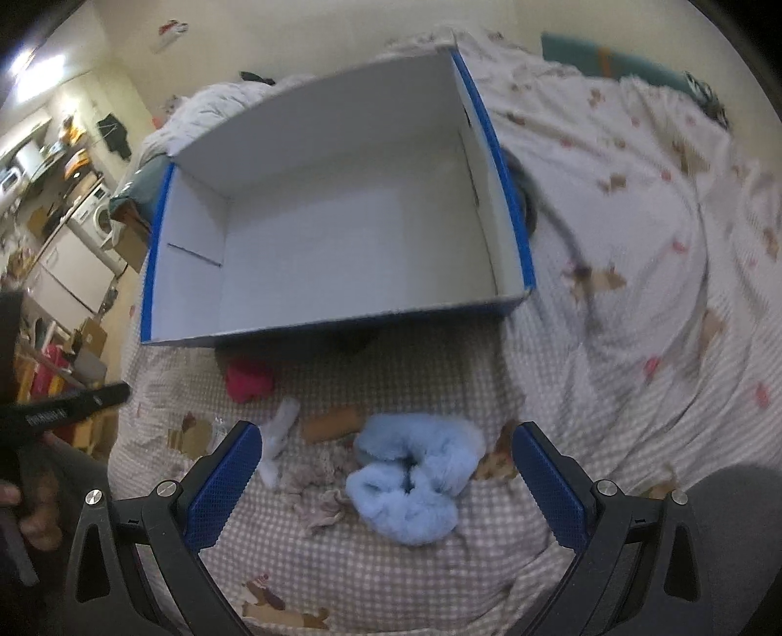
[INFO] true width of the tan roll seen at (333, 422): 0.025 m
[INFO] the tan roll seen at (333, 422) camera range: 0.240 m
